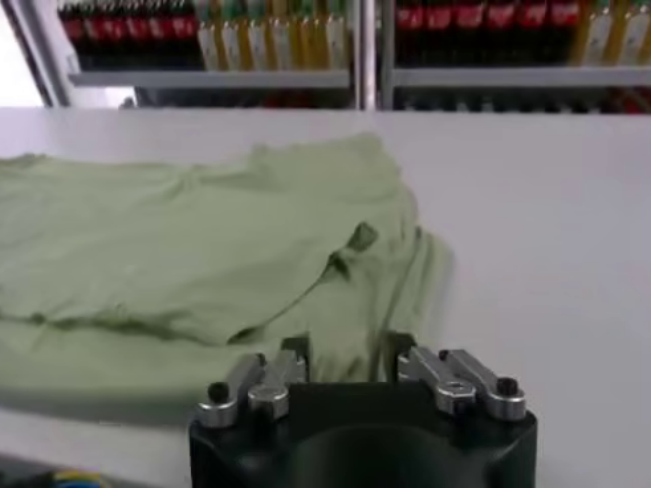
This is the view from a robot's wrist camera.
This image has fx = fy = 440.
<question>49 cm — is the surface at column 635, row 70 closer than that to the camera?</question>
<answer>No.</answer>
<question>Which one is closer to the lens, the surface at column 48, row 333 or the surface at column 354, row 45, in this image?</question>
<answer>The surface at column 48, row 333.</answer>
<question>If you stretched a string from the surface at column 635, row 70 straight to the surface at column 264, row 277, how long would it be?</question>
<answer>Roughly 108.5 cm.</answer>
